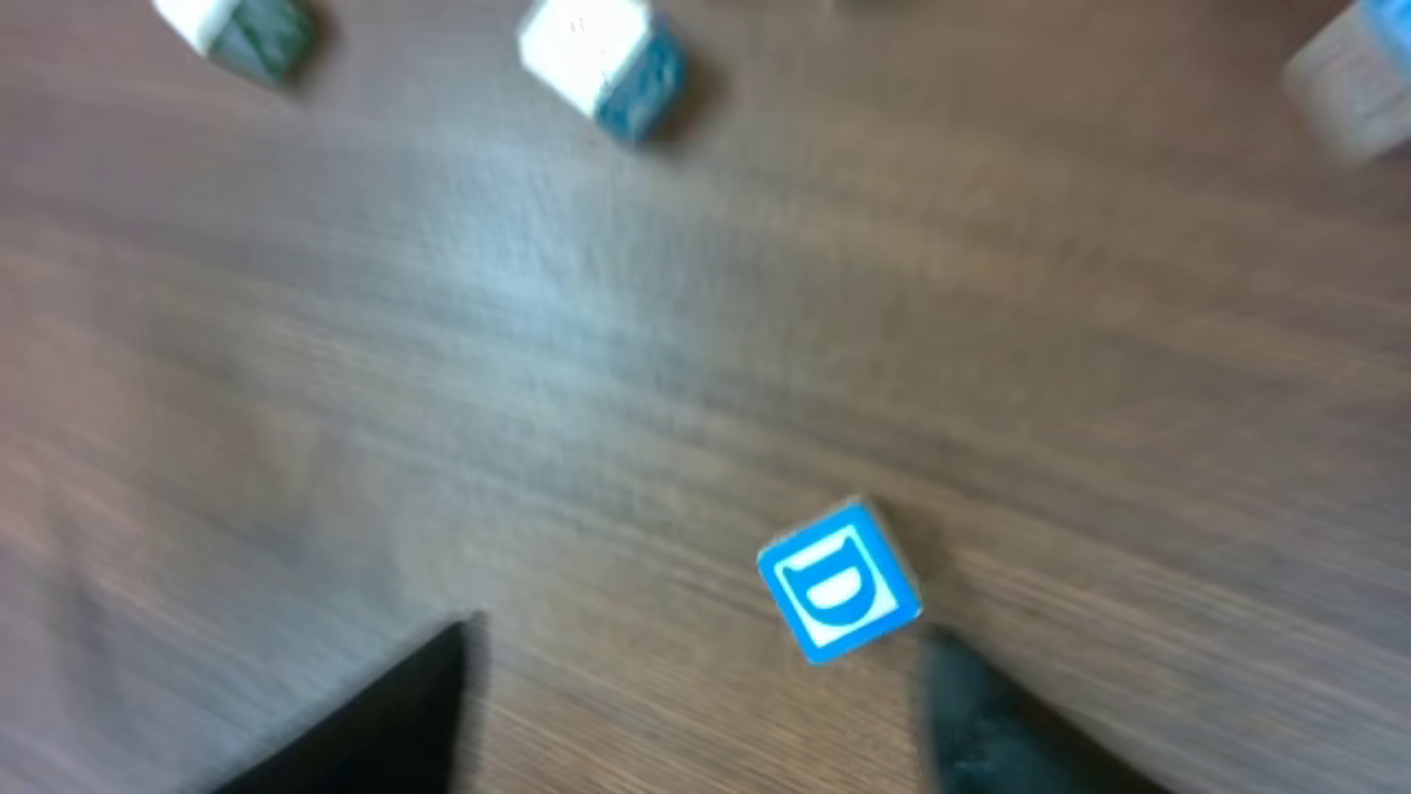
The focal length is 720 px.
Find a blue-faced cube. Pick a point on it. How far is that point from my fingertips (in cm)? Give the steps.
Where the fingertips would meet: pixel (697, 657), depth: about 9.5 cm
Blue-faced cube: pixel (834, 572), depth: about 17.9 cm
Ahead = object depth - fingertip depth = 17.9 - 9.5 = 8.4 cm
Right of the fingertips: about 3.4 cm
Down from the fingertips: about 1.0 cm
Total distance = sqrt(ahead^2 + right^2 + down^2) = sqrt(8.4^2 + 3.4^2 + 1.0^2) = 9.1 cm
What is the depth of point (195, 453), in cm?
26.9
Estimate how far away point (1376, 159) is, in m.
0.173
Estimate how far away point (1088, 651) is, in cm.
18.6
